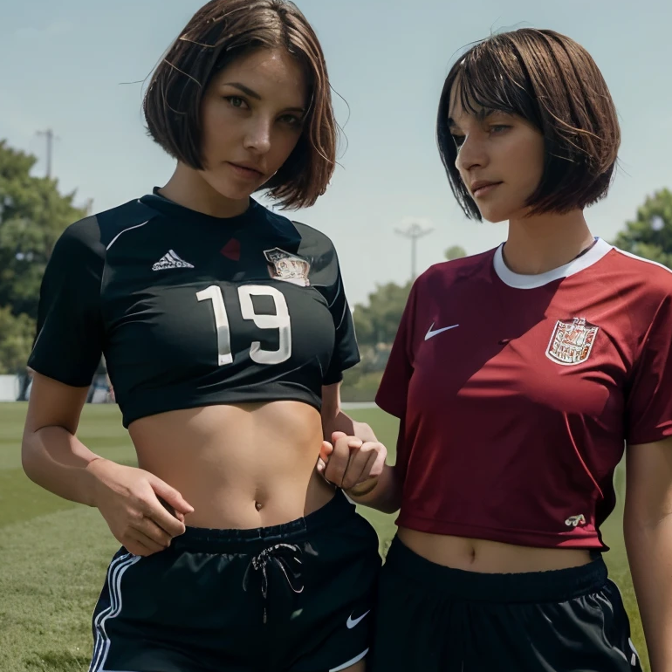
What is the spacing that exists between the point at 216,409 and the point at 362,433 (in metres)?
0.49

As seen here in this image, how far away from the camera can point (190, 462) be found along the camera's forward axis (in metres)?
2.13

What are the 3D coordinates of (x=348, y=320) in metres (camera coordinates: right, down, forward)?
(0.03, -0.04, 2.58)

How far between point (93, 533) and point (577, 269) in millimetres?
7059

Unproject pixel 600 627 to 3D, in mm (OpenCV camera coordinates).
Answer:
(572, 629, 2037)

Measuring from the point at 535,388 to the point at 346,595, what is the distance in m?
0.64

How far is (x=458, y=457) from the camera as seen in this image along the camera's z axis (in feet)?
6.85

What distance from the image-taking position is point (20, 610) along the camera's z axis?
19.8 feet

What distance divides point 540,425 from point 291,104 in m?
0.96

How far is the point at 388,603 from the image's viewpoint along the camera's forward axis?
2.16 m

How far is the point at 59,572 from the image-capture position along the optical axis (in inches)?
275

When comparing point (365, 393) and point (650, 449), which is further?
point (365, 393)

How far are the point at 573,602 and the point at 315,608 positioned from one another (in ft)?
1.85

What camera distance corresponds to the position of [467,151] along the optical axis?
2180mm

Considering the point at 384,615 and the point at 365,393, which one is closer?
the point at 384,615

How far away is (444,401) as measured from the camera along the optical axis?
6.96ft

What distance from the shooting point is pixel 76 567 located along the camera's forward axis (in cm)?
713

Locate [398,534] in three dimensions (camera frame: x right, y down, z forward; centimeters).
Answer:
(15, 47, 226)

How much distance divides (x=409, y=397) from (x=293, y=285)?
0.40 meters

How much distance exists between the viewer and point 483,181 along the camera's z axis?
2169mm
